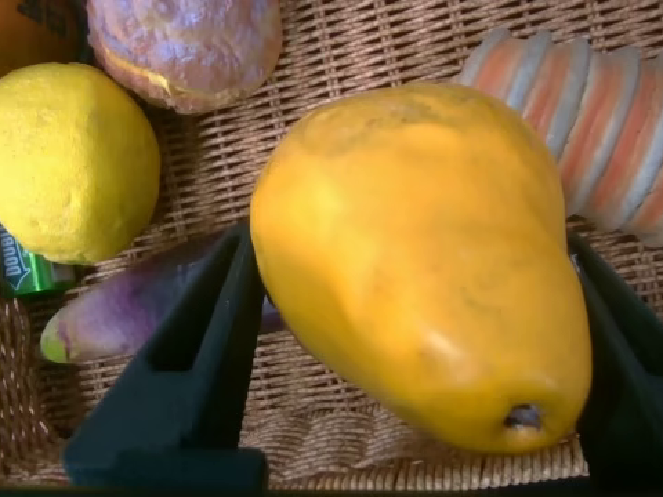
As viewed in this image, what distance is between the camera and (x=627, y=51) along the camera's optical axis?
14.2 centimetres

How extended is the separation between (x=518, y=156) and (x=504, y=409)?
0.045 metres

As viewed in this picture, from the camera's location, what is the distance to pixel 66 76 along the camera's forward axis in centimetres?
17.5

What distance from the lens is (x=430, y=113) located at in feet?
0.268

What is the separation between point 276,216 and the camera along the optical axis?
8.8cm

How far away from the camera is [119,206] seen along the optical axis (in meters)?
0.178

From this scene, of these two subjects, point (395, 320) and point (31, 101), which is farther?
point (31, 101)

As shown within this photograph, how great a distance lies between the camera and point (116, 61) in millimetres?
177

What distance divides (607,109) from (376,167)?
108 mm

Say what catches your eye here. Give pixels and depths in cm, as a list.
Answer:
- pear [426, 262]: 6.8 cm

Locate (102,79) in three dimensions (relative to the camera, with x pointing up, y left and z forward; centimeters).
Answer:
(6.6, 8.8, 18.1)

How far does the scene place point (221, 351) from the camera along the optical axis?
8.3 centimetres

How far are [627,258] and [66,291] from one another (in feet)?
0.848

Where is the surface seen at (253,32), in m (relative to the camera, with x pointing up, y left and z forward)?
(0.086, 0.030, 0.180)

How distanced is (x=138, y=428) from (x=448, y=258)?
5.4 centimetres

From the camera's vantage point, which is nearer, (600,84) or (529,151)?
(529,151)

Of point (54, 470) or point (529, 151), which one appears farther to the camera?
point (54, 470)

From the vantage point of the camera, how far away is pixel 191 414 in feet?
0.234
